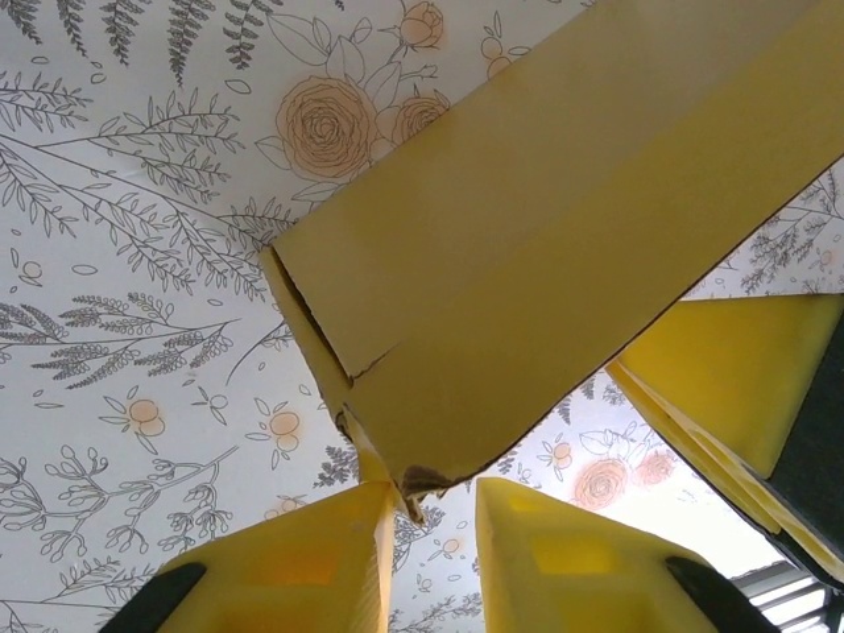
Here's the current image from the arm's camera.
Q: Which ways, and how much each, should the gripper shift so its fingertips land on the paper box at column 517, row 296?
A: Right: 1.4 centimetres, up: 3.6 centimetres, forward: 1.3 centimetres
